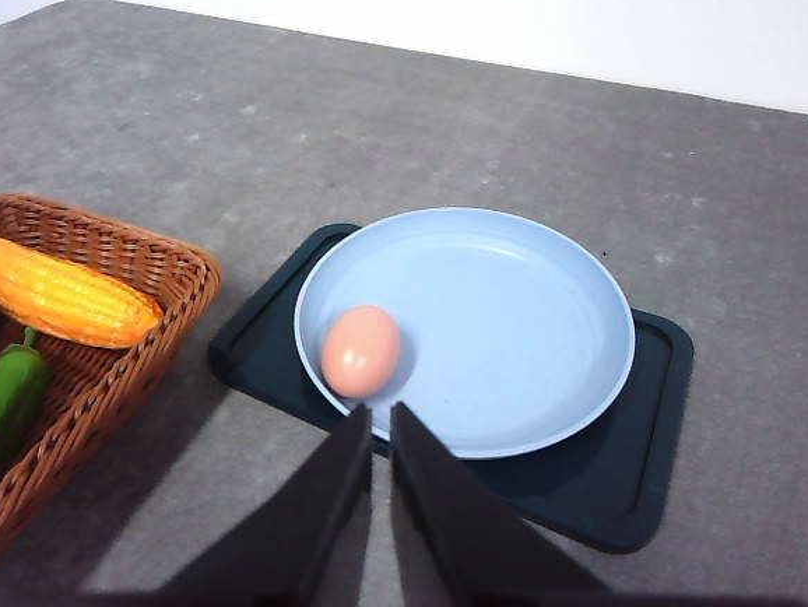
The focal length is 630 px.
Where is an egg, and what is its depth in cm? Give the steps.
Location: (361, 347)
Endpoints: (322, 351), (399, 351)
Span in pixels = 399 - 322 = 77 px
Real span ≈ 4.3 cm
Depth = focal length × real span / span in pixels = 630 × 4.3 / 77 = 35.2 cm
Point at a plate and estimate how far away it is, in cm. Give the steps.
Location: (513, 319)
Endpoints: (300, 292), (629, 369)
Span in pixels = √((629 - 300)² + (369 - 292)²) = 338 px
Real span ≈ 19.6 cm
Depth = focal length × real span / span in pixels = 630 × 19.6 / 338 = 36.5 cm
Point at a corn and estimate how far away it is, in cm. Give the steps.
Location: (53, 295)
Endpoints: (47, 333), (71, 261)
Span in pixels = √((71 - 47)² + (333 - 261)²) = 76 px
Real span ≈ 4.4 cm
Depth = focal length × real span / span in pixels = 630 × 4.4 / 76 = 36.5 cm
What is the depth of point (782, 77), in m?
0.611
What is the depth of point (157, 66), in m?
0.725
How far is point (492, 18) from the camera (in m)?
0.694
